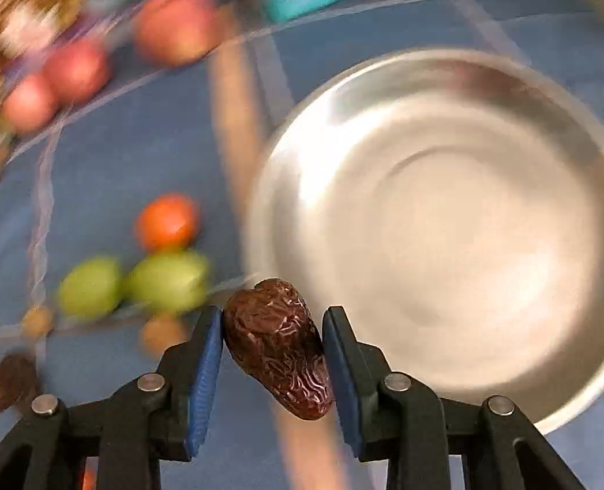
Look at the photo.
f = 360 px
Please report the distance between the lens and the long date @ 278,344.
~11.4 centimetres
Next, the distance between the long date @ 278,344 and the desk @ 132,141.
~23.0 centimetres
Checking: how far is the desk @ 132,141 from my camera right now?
~26.1 centimetres
